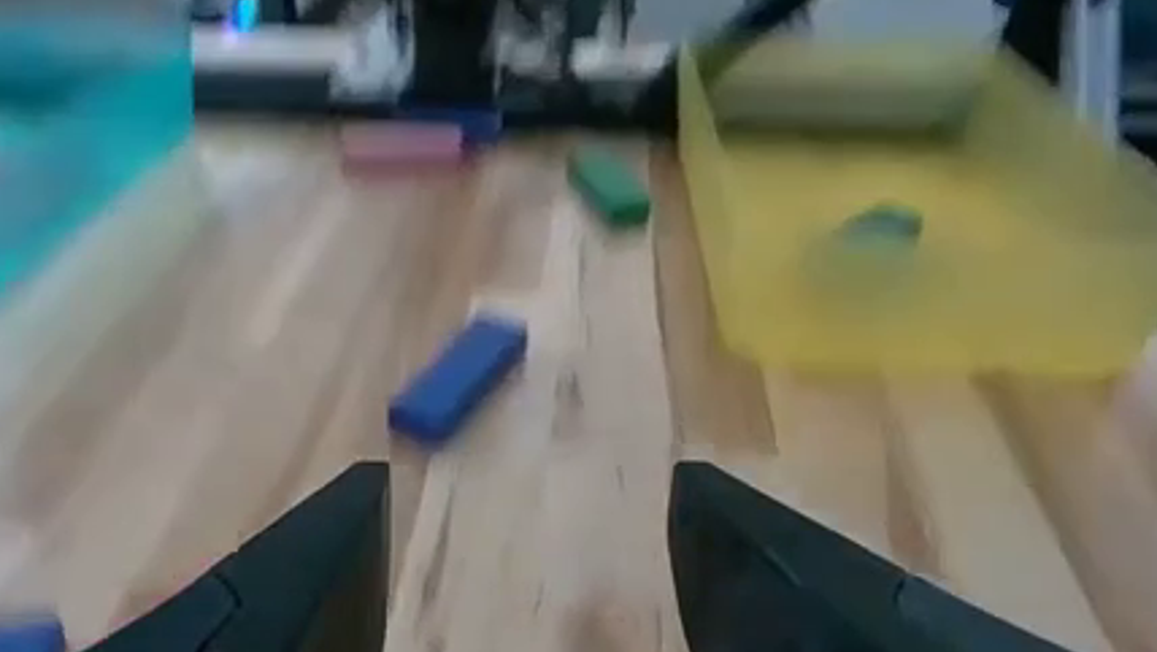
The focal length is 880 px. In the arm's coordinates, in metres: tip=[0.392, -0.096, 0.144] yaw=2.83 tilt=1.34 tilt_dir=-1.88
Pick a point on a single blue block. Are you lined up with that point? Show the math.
Single blue block: at (455, 374)
Going straight down, the gripper lands: below the image
Gap right in the image ≈ -0.014 m
Gap up in the image ≈ 0.211 m
Image right, in the arm's axes = (cos(yaw), sin(yaw)) = (cos(2.83), sin(2.83)) = (-0.952, 0.307)
Image up, in the arm's axes = (-sin(yaw), cos(yaw)) = (-0.307, -0.952)
Move = gap right × image right + gap up × image up = -0.014 × (-0.952, 0.307) + 0.211 × (-0.307, -0.952) = (-0.051, -0.205) m
Goal = tip + move = (0.392, -0.096) + (-0.051, -0.205) = (0.341, -0.301) m
Distance to move = √((-0.051)² + (-0.205)²) = 0.211 m
Lined up (within 0.02 m)? 0.211 ≥ 0.02, so no
